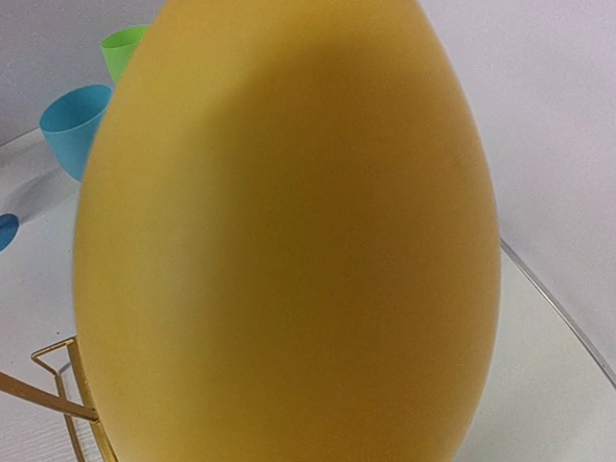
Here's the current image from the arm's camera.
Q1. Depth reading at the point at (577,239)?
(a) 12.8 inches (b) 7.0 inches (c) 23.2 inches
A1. a

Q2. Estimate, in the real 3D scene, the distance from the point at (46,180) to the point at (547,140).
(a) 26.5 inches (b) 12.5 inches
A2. a

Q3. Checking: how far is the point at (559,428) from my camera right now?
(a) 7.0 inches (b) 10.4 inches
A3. b

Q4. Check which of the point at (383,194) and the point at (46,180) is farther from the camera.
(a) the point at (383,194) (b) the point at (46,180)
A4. b

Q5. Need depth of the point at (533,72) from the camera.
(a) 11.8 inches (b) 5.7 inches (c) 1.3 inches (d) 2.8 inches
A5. a

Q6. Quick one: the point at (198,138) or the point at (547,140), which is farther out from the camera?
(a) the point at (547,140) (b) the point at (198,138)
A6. a

